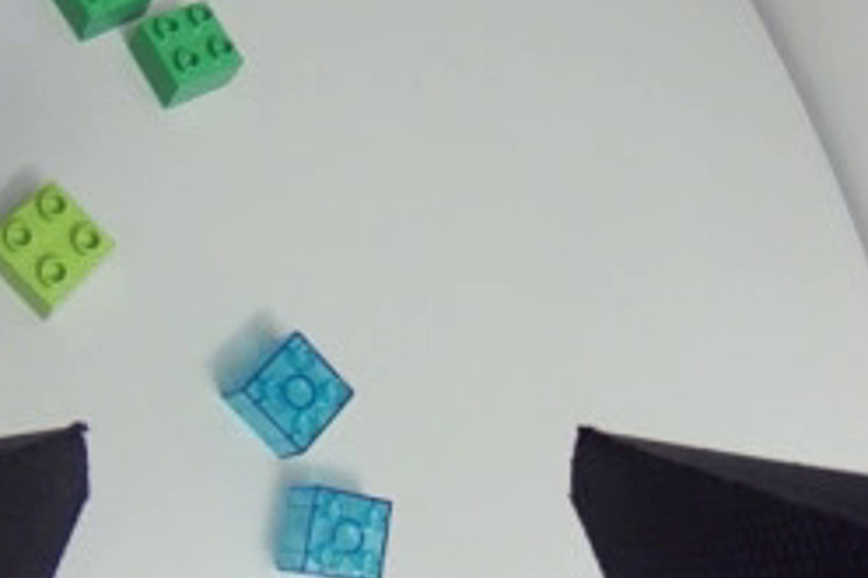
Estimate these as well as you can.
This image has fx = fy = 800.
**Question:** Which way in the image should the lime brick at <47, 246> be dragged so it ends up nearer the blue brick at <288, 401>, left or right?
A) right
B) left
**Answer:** A) right

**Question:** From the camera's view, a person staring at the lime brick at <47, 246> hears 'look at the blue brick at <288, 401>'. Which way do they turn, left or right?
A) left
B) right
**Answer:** B) right

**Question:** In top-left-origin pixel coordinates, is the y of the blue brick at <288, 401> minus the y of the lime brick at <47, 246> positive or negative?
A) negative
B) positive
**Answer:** B) positive

